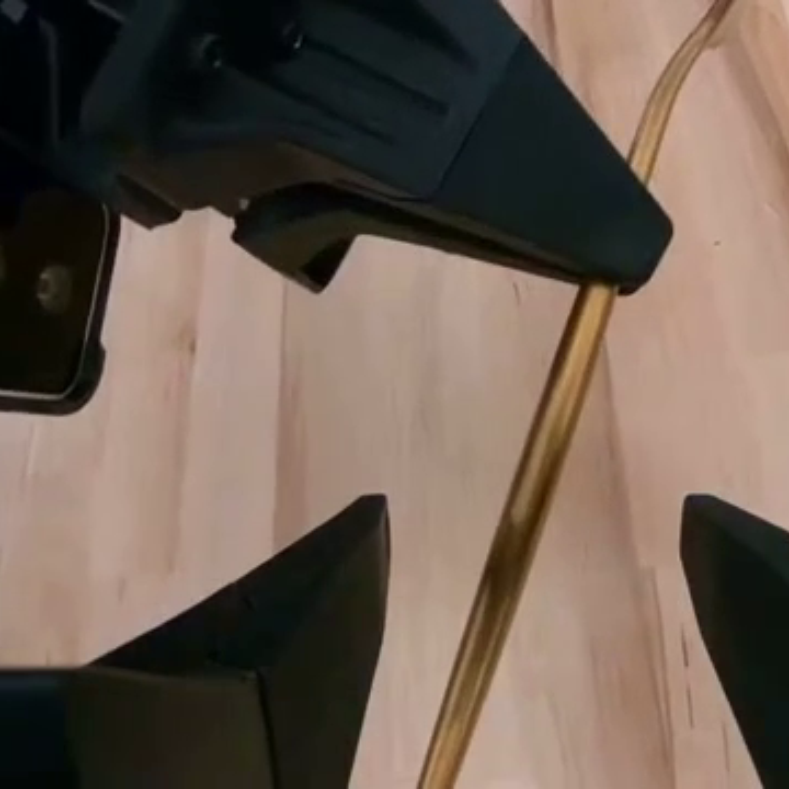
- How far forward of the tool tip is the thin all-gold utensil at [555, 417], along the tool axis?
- Along the tool axis, the thin all-gold utensil at [555, 417] sits beyond the tool tip by 1.0 centimetres.
